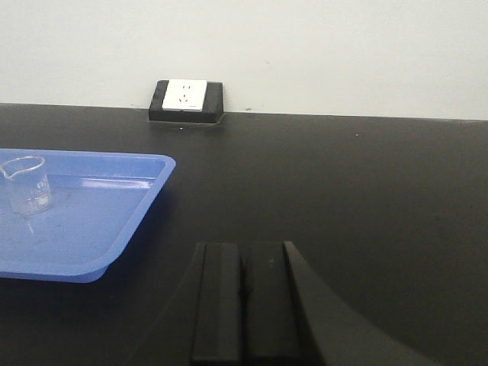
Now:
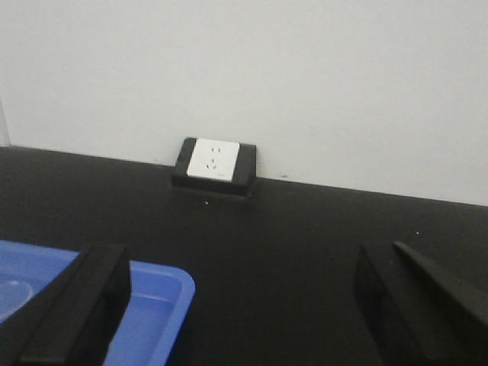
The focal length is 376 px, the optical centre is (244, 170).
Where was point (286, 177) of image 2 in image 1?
[250, 109]
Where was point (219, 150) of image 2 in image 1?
[189, 87]
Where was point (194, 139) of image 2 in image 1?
[167, 80]
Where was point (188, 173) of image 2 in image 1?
[163, 107]
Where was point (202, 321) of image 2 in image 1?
[182, 188]
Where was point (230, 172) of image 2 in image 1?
[200, 104]
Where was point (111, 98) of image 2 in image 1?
[88, 49]
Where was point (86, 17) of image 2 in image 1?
out of view
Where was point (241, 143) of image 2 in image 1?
[208, 81]
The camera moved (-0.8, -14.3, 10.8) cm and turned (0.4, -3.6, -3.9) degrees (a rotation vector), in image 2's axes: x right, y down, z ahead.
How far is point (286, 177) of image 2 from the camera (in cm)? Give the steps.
Same point in image 1: (250, 109)
Lens distortion: small
Corrected for the turn = (250, 109) rotated by (-0.4, 3.6, 3.9) degrees = (278, 113)
Shift in y = 113 - 177 = -64 px
Pixels from centre = 113 - 170 = -57 px
Depth = (focal length * move down - pixels from centre * move ahead) / shift = (376 * (-14.3) - (-57) * 10.8) / (-64) = (-5376.8 - (-615.6)) / (-64) = -4761.2 / (-64) = 74.4 cm
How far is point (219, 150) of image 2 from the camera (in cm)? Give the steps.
Same point in image 1: (189, 87)
Lens distortion: small
Corrected for the turn = (189, 87) rotated by (-0.4, 3.6, 3.9) degrees = (219, 88)
Shift in y = 88 - 150 = -62 px
Pixels from centre = 88 - 170 = -82 px
Depth = (focal length * move down - pixels from centre * move ahead) / shift = (376 * (-14.3) - (-82) * 10.8) / (-62) = (-5376.8 - (-885.6)) / (-62) = -4491.2 / (-62) = 72.4 cm
